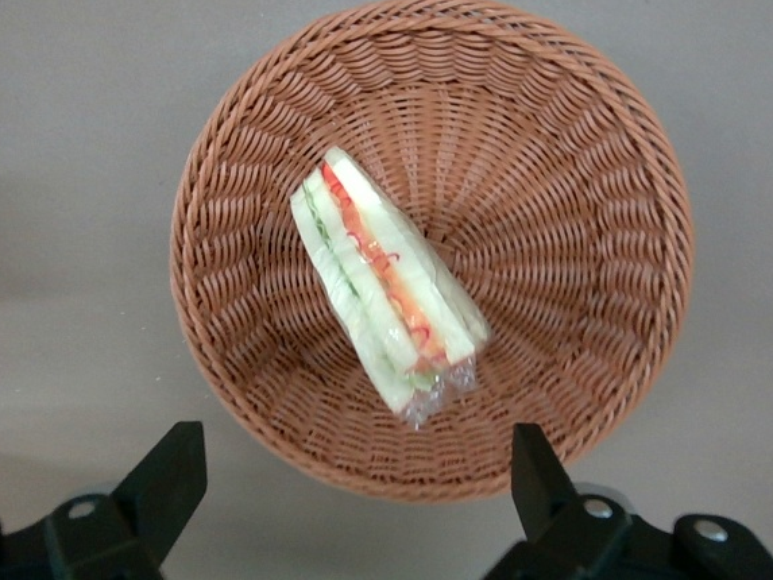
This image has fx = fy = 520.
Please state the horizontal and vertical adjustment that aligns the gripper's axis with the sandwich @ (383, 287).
right 0.004 meters, then up 0.026 meters
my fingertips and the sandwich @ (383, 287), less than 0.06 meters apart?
no
